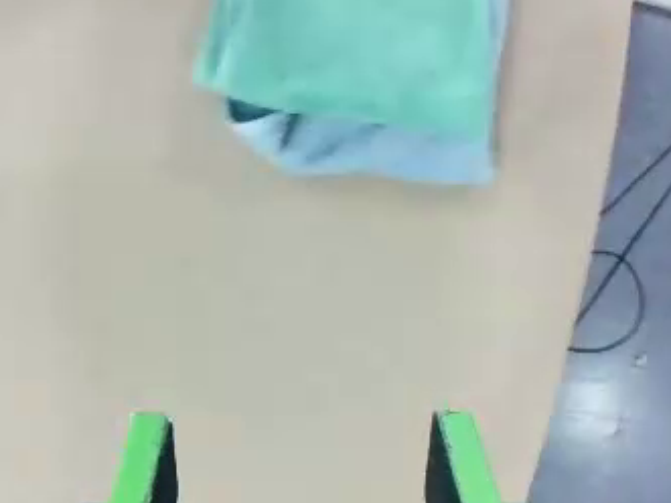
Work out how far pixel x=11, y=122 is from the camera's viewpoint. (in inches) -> 19.7 inches
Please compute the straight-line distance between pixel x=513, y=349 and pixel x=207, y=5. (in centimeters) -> 31.1 centimeters
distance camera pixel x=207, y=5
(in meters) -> 0.481 meters
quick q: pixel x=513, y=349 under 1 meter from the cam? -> yes
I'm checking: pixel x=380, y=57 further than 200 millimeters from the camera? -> yes
